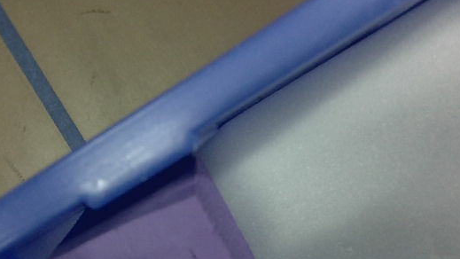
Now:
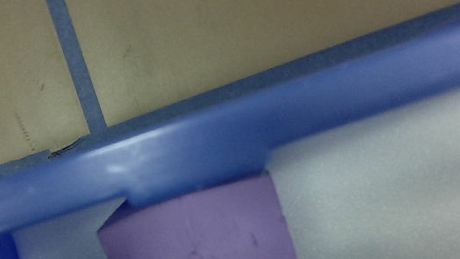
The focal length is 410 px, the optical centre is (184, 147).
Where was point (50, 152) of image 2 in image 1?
hidden
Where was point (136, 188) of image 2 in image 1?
[90, 193]
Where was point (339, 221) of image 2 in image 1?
[320, 185]
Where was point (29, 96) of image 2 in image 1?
[14, 140]
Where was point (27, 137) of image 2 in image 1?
[22, 178]
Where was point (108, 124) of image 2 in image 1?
hidden
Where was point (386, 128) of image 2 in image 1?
[342, 89]
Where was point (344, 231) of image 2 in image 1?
[327, 194]
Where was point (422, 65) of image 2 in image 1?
[304, 28]
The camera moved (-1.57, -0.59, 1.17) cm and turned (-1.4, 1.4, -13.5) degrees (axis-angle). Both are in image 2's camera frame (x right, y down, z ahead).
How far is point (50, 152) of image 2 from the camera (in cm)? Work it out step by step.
Match in image 1: hidden, so can't triangulate
Estimated depth ≈ 22.3 cm
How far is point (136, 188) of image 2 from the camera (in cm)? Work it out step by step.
Match in image 1: (90, 193)
Lens distortion: small
With the camera's turn undone = (90, 193) rotated by (1.4, -1.4, 13.5) degrees = (73, 159)
Shift in x = 73 − 136 = -63 px
Pixels from centre = 73 − 184 = -111 px
Depth = (focal length × move right − pixels from centre × move ahead) / shift = (410 × (-1.57) − (-111) × 1.17) / (-63) = (-643.7 − (-129.87)) / (-63) = -513.83 / (-63) = 8.2 cm
